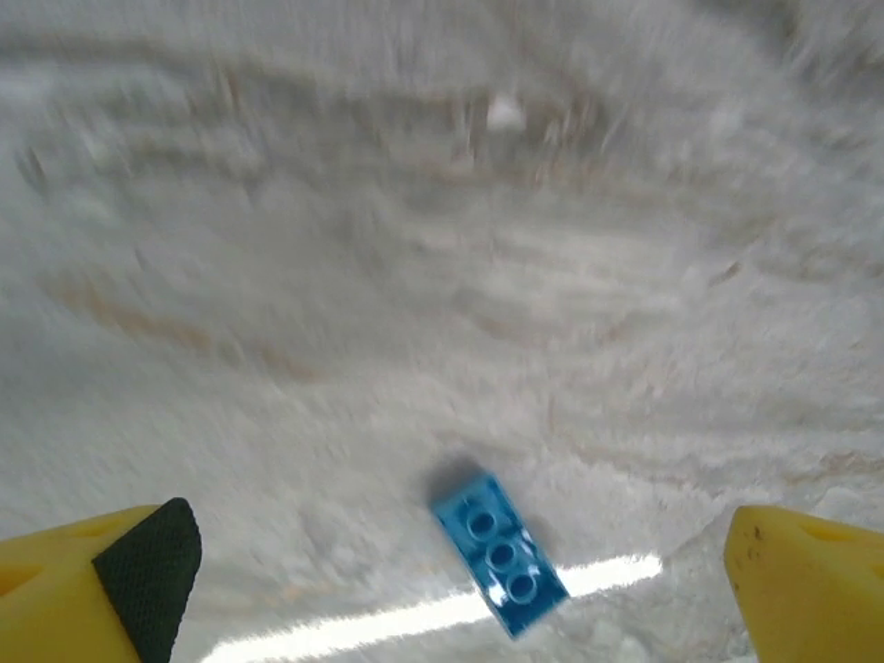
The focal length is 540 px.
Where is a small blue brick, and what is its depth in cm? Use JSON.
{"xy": [520, 586], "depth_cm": 23.4}
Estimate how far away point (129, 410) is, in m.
0.231
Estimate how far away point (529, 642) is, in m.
0.251
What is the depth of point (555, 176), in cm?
28.4
